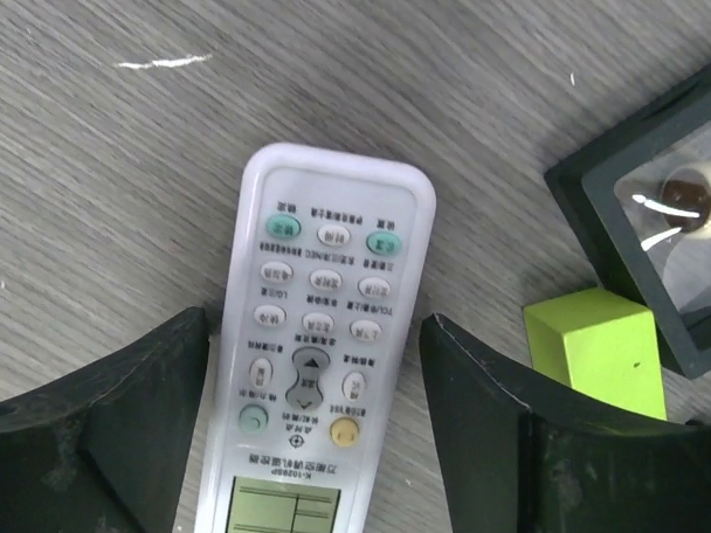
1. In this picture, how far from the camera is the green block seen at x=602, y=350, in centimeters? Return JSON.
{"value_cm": 14}
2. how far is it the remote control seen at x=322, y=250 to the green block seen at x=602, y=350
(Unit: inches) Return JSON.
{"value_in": 3}
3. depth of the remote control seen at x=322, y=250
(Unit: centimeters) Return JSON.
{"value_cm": 12}
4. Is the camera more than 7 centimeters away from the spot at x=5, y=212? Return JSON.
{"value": true}
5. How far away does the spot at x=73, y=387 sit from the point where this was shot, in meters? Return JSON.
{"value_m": 0.08}
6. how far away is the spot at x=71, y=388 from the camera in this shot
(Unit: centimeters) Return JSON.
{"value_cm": 8}
